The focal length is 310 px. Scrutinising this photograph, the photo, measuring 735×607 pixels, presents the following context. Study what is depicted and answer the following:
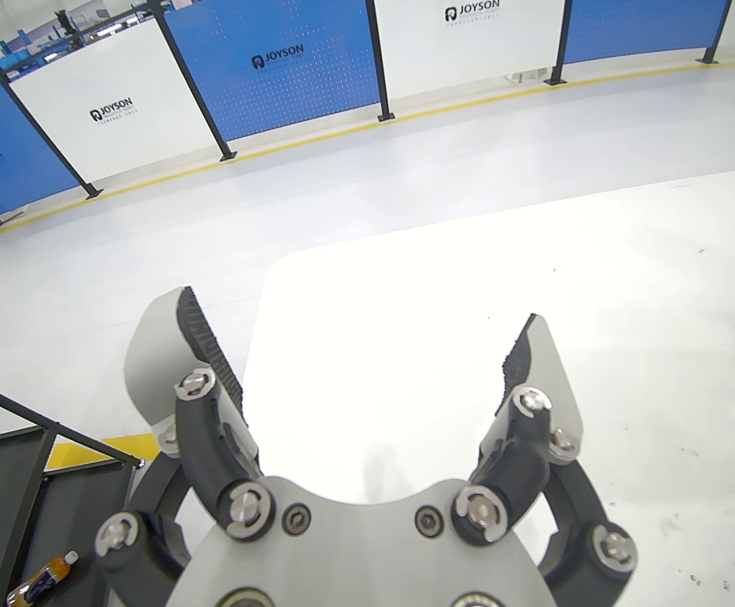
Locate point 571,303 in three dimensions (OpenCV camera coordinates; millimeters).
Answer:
(222, 0, 340)

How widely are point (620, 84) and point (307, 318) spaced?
10.854 feet

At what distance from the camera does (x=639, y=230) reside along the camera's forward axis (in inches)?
15.44

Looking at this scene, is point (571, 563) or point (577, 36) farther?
point (577, 36)

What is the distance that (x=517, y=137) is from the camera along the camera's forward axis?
2.037 meters

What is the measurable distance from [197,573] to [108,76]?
3179mm

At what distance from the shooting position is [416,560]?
5.2cm

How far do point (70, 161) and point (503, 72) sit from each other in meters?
3.615

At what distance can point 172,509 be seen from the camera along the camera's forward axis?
0.263 ft

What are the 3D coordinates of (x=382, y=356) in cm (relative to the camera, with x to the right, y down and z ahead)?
(1.6, 5.6, 33.4)

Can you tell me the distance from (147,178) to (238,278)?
1935mm

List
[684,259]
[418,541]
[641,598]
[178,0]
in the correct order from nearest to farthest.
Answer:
[418,541], [641,598], [684,259], [178,0]

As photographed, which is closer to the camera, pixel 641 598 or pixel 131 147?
pixel 641 598

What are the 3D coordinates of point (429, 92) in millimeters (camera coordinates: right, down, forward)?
(509, -1717, 2501)

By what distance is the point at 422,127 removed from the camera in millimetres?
2372

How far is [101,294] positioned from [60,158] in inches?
65.88

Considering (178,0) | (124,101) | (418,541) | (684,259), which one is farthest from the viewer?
(124,101)

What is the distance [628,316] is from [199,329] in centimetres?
39.0

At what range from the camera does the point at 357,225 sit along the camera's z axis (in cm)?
171.9

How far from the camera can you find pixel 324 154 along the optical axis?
92.98 inches

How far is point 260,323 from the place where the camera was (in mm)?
390

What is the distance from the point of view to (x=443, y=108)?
8.357ft
